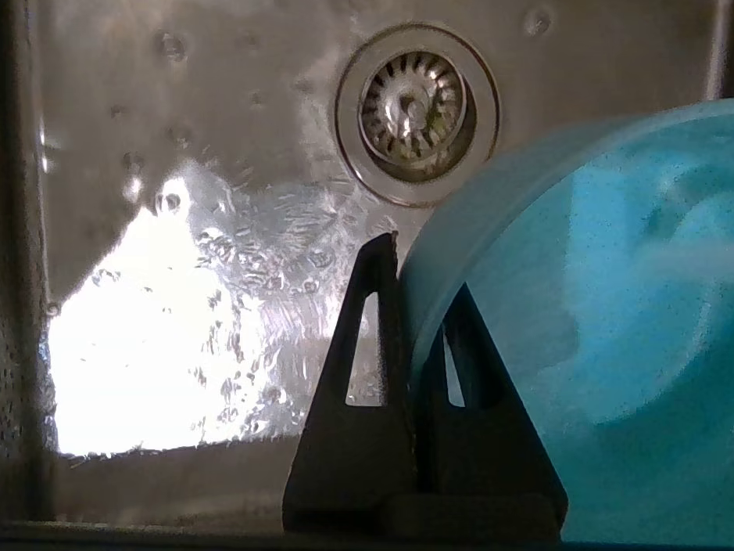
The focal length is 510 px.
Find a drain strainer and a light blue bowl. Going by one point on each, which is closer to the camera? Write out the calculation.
Drain strainer: at (416, 123), depth ≈ 33.4 cm
Light blue bowl: at (642, 240), depth ≈ 14.8 cm
Comparison: 14.8 < 33.4
Closer: light blue bowl
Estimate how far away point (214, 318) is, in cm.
31.7
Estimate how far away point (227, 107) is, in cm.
29.9
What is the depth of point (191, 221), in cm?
30.4
